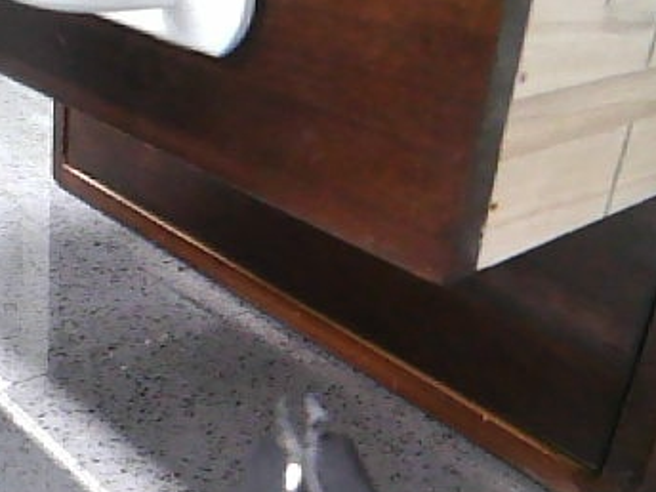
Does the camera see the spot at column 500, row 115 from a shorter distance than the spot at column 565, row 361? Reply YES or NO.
YES
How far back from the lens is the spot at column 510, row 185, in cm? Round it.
around 18 cm
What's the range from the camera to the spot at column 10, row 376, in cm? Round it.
around 33 cm
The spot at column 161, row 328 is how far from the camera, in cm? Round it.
around 37 cm
